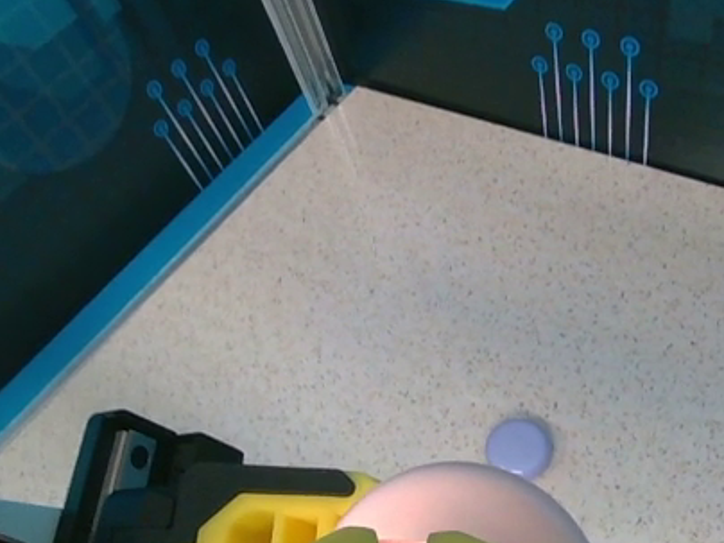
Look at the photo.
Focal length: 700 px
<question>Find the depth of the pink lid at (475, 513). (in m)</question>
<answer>0.119 m</answer>
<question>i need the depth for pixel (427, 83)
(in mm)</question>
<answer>810 mm</answer>
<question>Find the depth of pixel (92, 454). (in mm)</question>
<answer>181 mm</answer>
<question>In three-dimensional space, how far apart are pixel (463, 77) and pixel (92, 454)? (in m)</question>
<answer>0.659 m</answer>
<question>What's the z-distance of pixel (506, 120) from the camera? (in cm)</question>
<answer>76.7 cm</answer>
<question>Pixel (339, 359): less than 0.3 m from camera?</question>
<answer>no</answer>
